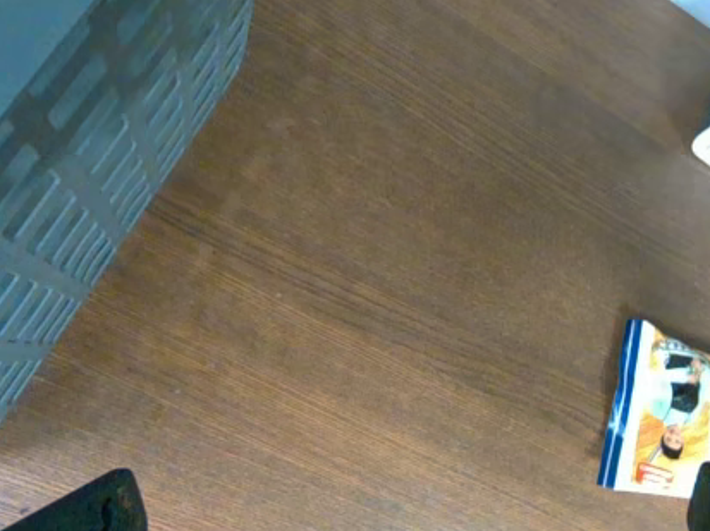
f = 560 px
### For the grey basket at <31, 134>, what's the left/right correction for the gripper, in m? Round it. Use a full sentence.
For the fingers to line up with the grey basket at <31, 134>, the hand should shift 0.11 m left.

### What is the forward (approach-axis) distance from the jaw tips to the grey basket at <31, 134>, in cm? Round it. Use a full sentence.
Looking down the gripper's axis, the fingertips are behind the grey basket at <31, 134> by 9 cm.

